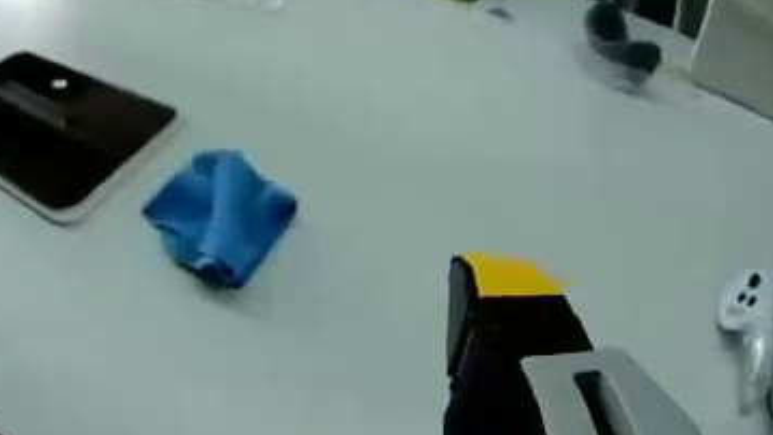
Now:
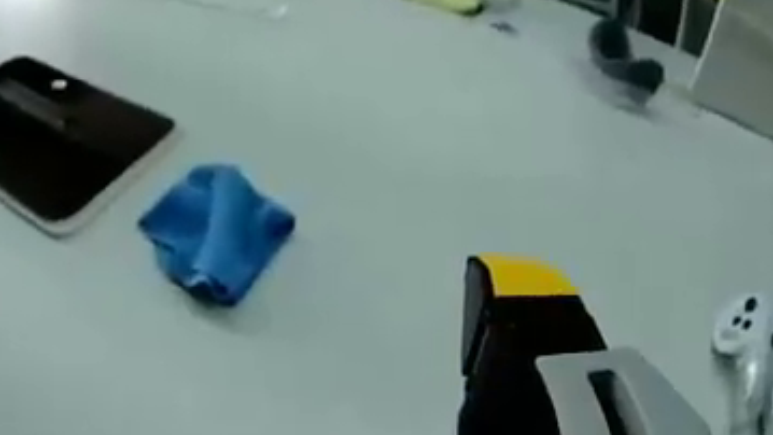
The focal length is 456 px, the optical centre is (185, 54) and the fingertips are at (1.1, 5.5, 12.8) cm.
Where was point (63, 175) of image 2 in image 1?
[66, 164]
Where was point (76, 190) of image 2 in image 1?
[80, 178]
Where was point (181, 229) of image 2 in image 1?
[186, 214]
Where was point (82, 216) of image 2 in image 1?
[87, 204]
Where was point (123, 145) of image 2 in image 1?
[126, 138]
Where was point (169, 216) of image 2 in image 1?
[173, 202]
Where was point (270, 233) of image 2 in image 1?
[273, 216]
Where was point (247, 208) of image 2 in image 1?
[250, 192]
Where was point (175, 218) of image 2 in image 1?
[180, 204]
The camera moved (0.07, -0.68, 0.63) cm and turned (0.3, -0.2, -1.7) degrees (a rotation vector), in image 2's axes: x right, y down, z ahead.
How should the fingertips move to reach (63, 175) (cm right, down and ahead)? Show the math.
Same point in image 1: (66, 164)
Lens distortion: too large to triangulate
Depth ≈ 34.2 cm
Right of the camera ≈ -9.6 cm
Down from the camera ≈ 9.6 cm
From the fingertips = (right, down, depth) - fingertips = (-9.6, 9.6, 34.2) - (1.1, 5.5, 12.8) = (-10.7, 4.1, 21.4) cm
Would the fingertips close on that exact spot? no
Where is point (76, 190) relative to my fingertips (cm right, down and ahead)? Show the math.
Same point in image 1: (80, 178)
Lens distortion: too large to triangulate
Depth ≈ 32.7 cm
Right of the camera ≈ -8.3 cm
Down from the camera ≈ 10.3 cm
From the fingertips = (right, down, depth) - fingertips = (-8.3, 10.3, 32.7) - (1.1, 5.5, 12.8) = (-9.4, 4.8, 19.9) cm
Would the fingertips close on that exact spot? no
